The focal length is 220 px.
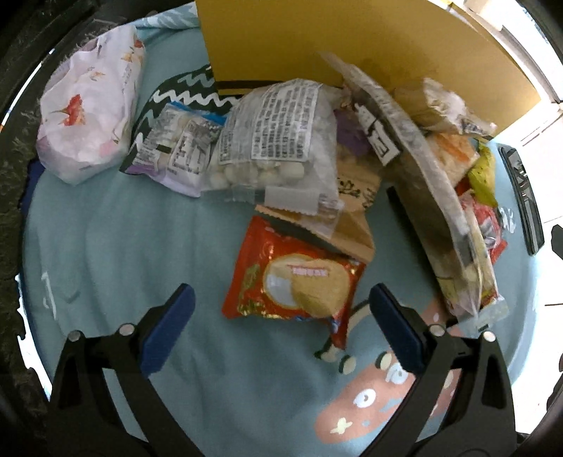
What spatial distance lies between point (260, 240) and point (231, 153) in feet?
0.168

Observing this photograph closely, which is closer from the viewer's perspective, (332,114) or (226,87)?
(332,114)

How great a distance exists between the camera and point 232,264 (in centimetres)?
13.3

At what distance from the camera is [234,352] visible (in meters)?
0.120

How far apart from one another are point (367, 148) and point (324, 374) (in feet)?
0.503

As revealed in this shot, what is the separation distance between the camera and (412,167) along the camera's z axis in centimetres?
8.9

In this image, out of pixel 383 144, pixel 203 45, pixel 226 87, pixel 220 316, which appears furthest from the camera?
pixel 203 45

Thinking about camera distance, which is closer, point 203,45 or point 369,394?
point 369,394

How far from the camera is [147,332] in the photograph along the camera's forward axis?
0.062m

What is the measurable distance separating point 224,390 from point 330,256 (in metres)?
0.117

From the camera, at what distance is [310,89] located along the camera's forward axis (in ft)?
0.351

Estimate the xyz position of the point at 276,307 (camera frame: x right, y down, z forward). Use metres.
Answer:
(-0.002, 0.043, 0.106)

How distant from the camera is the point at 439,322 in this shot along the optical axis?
12.5 cm

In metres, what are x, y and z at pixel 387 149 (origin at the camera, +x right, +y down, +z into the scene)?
(0.055, -0.038, 0.097)

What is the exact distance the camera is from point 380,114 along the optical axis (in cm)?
9.5

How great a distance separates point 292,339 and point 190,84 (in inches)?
9.03

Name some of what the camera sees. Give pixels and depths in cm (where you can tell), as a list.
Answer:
- yellow box [317,46]: 10.9 cm
- red cracker packet [292,281]: 10.6 cm
- brown paper packet [352,225]: 10.3 cm
- flowered tissue pack [92,105]
- long clear-wrapped pack [422,169]

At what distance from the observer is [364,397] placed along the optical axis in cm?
11.3
